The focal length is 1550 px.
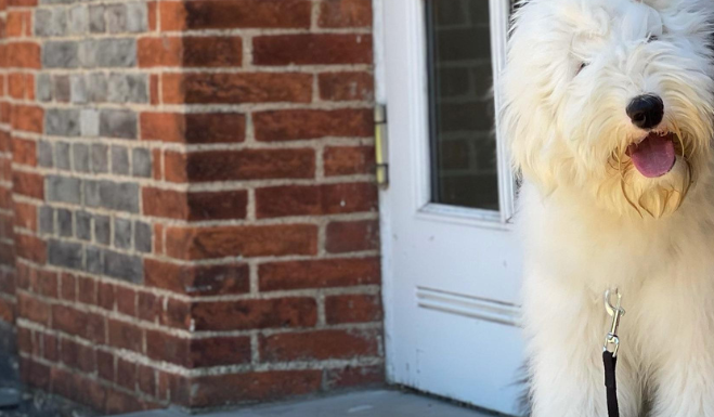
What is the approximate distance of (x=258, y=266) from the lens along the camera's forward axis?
5.06 meters

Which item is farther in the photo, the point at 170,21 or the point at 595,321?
the point at 170,21

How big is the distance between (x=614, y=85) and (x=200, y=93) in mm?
2384

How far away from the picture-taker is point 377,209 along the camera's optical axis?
5166 millimetres

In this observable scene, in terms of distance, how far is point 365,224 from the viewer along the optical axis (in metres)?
5.16

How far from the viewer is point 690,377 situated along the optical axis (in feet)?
10.1

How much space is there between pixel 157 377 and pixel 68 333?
857mm

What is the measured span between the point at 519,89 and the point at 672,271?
0.49m

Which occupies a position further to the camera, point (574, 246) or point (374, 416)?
point (374, 416)

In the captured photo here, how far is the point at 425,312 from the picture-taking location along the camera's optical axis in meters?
4.99

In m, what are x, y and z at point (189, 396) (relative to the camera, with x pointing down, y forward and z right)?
(0.61, 5.04, -0.54)

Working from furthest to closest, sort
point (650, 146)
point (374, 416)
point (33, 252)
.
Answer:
point (33, 252) → point (374, 416) → point (650, 146)

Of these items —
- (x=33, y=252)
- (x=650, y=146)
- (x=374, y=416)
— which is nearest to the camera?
(x=650, y=146)

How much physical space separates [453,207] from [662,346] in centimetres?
180

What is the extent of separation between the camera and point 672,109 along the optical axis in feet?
9.06

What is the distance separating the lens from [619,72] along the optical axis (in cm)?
279

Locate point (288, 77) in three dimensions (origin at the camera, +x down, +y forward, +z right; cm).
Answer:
(-42, 503, -22)

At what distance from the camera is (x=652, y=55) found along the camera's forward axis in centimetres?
279

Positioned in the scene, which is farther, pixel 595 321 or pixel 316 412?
pixel 316 412

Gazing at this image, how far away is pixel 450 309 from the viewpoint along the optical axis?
16.0 ft

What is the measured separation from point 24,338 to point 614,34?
13.4 ft

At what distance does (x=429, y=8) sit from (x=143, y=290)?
139cm

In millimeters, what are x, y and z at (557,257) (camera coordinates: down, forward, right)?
(101, 3184, 415)
